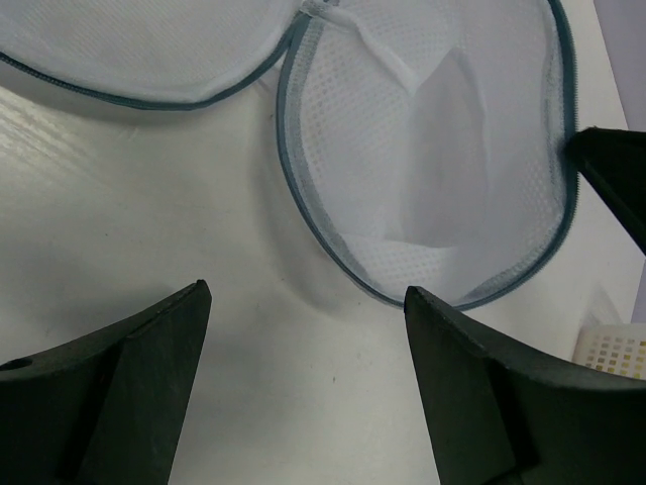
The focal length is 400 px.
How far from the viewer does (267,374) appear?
0.726 feet

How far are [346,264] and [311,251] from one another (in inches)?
2.14

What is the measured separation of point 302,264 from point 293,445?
110 mm

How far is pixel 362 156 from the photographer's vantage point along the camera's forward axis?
0.207 m

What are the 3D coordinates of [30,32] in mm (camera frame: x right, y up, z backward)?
(-97, 71, -131)

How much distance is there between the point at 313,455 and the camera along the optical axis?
9.78 inches

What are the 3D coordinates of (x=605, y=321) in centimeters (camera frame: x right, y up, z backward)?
(45.4, -12.3, -62.6)

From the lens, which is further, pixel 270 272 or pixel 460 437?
pixel 270 272

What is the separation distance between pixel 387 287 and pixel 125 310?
0.119 meters

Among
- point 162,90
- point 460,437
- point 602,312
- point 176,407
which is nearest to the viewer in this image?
point 460,437

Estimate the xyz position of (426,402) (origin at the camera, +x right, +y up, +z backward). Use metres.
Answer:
(0.032, -0.048, -0.121)

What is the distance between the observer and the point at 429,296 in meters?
0.130

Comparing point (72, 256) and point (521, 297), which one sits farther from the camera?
point (521, 297)

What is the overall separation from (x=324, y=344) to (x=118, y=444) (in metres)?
0.168

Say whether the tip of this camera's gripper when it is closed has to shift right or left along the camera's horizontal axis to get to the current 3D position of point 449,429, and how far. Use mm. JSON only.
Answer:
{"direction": "right", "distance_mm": 38}

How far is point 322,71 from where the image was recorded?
0.626 feet

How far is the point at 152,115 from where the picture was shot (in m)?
0.171

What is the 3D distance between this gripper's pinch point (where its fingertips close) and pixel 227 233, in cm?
6.8

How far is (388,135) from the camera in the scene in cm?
20.9

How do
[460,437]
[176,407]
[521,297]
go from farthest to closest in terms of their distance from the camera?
[521,297], [176,407], [460,437]

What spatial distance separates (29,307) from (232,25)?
14.2cm

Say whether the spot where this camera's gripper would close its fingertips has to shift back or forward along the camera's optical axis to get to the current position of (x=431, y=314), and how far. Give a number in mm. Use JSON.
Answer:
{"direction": "back", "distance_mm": 34}

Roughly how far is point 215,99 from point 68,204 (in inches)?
2.87

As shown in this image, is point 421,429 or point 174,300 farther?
point 421,429

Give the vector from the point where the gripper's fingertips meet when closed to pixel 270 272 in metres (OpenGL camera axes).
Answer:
(-0.022, 0.003, -0.067)

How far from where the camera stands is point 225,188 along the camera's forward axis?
19.6cm

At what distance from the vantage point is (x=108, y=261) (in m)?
0.165
